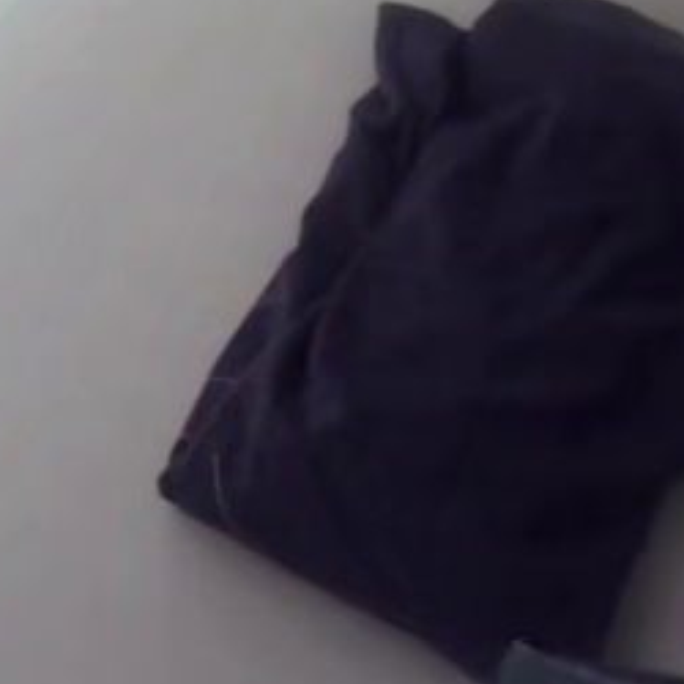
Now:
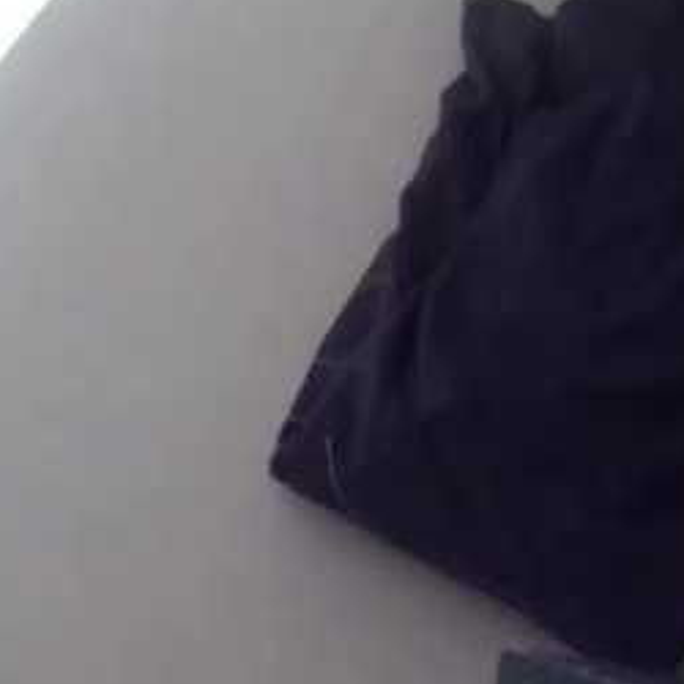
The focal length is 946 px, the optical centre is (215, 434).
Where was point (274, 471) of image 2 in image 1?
[164, 490]
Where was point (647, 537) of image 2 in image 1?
[549, 559]
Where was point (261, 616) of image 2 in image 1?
[149, 639]
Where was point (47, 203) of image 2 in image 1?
out of view
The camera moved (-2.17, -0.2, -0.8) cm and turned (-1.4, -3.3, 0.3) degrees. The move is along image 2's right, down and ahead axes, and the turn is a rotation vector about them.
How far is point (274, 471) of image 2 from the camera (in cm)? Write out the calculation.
Match in image 1: (164, 490)
Lens distortion: small
Without the rotation = (164, 490) rotated by (1.4, 3.3, -0.3) degrees = (219, 467)
Disparity in x = 219 - 274 = -55 px
Pixels from centre = 219 - 215 = 4 px
Depth = (focal length × move right - pixels from centre × move ahead) / disparity = (946 × (-2.17) - 4 × (-0.8)) / (-55) = (-2052.82 - (-3.2)) / (-55) = -2049.62 / (-55) = 37.3 cm
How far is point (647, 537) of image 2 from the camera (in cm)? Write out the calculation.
Match in image 1: (549, 559)
Lens distortion: too large to triangulate
Depth ≈ 32.3 cm
